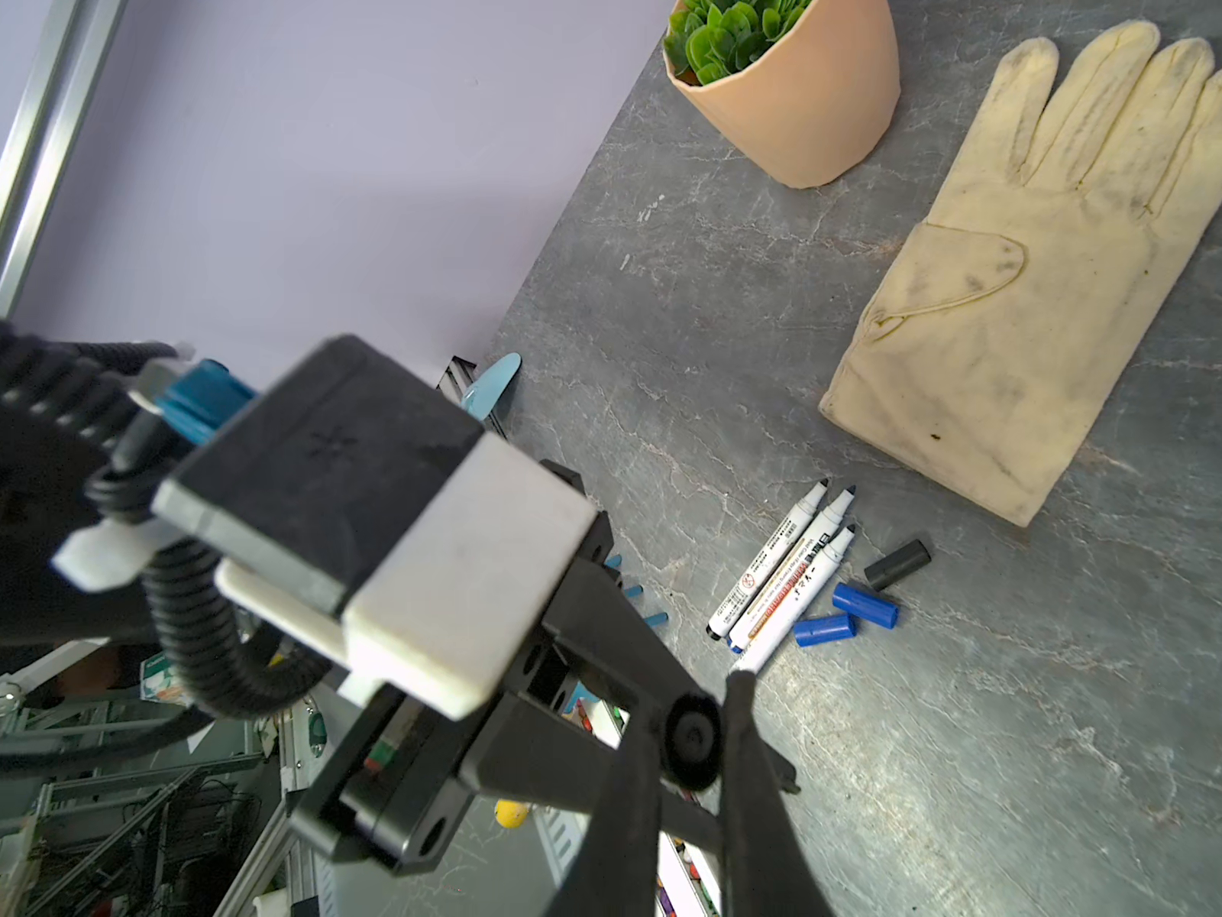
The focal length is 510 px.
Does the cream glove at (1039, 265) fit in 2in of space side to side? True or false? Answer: False
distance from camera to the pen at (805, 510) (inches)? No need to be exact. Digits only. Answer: 13
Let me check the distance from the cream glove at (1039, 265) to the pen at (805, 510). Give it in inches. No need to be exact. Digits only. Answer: 7
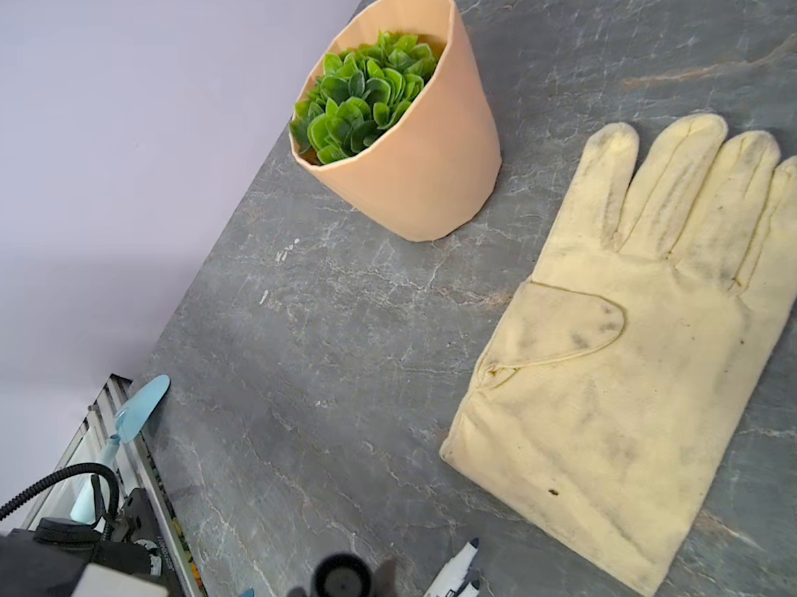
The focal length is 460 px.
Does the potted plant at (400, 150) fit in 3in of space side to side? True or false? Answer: False
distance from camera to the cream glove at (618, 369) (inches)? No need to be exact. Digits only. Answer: 10
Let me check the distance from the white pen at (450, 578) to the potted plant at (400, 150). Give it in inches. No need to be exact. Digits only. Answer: 10
